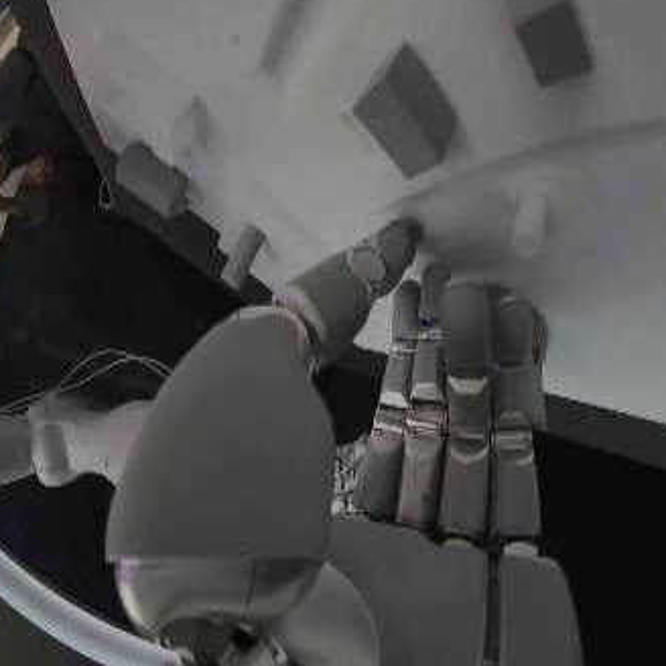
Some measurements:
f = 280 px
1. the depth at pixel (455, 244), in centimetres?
11.1 centimetres.
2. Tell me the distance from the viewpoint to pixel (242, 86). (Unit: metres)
0.097 metres.
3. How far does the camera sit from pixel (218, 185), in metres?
0.187 metres.
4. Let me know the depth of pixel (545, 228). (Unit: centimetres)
7.7 centimetres.
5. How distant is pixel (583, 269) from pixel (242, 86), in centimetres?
14.7 centimetres.
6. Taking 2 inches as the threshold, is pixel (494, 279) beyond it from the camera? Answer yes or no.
Yes.
